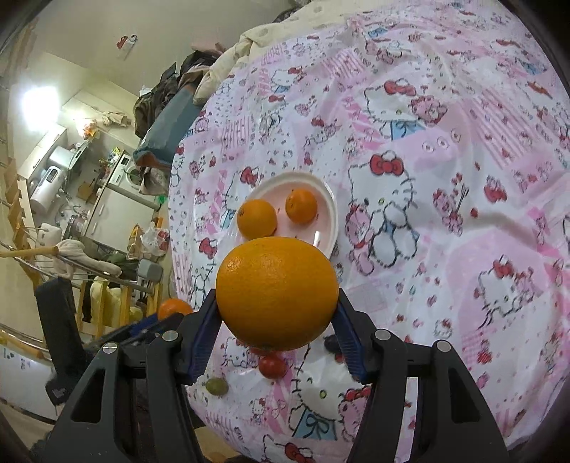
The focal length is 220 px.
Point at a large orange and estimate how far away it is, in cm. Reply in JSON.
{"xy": [276, 285], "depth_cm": 9.2}
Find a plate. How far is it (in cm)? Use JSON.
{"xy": [321, 233], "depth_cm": 27.4}
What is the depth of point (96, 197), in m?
2.108
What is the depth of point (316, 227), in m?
0.285
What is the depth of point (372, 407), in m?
0.043
